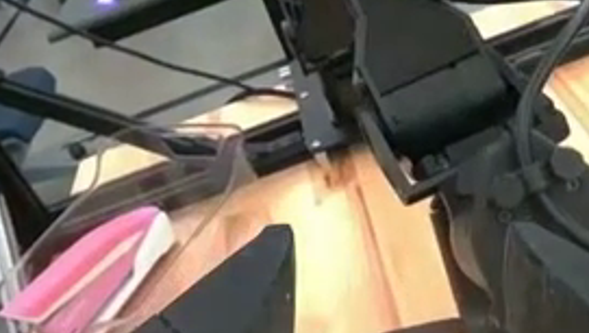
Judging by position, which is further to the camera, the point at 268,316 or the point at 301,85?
the point at 301,85

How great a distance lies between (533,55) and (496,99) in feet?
1.42

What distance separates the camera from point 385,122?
322mm

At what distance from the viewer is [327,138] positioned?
2.351ft

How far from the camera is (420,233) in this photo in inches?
23.07

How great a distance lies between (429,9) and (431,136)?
6.3 cm

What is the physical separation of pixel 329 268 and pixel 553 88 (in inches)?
11.44

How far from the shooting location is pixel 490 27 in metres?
0.81

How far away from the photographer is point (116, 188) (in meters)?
0.70

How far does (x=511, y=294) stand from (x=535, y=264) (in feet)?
0.04

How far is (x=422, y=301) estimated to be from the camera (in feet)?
1.73

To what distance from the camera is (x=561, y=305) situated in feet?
0.28

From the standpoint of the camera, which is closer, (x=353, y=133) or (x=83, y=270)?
(x=83, y=270)

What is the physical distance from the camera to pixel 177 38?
10.856 ft

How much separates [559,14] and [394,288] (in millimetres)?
399

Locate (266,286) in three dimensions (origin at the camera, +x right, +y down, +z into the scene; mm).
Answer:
(-3, 13, 80)

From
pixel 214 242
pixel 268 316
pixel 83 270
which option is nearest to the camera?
pixel 268 316

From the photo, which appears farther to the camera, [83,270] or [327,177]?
[327,177]

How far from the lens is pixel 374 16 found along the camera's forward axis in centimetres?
33.5

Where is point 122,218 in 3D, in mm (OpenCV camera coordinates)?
(-156, 47, 663)

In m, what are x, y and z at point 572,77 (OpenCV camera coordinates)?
(0.279, -0.089, 0.682)

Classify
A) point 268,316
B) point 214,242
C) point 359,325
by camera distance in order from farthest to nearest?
point 214,242 → point 359,325 → point 268,316

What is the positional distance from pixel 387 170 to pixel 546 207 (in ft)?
0.29
